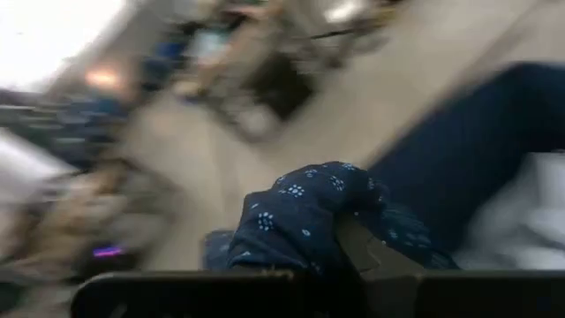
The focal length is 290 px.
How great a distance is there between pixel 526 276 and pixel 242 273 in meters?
0.035

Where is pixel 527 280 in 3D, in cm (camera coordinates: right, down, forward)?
(3.0, 1.5, 3.5)

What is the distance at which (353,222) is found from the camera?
3.33 inches

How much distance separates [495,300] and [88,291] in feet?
0.169

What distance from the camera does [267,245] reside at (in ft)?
0.229

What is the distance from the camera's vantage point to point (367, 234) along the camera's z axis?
76mm

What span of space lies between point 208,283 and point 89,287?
15mm

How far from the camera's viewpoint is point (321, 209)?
87 millimetres

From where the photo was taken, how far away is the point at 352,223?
84 millimetres

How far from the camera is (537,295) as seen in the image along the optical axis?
36 mm

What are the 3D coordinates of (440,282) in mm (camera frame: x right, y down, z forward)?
(19, 15, 35)

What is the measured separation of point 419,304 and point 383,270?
0.020 meters

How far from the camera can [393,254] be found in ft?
0.213

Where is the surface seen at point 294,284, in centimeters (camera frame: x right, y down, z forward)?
(0.1, 1.5, 3.5)

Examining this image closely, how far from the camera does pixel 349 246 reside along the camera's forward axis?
0.227 feet

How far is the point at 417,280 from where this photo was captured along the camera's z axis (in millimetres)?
38
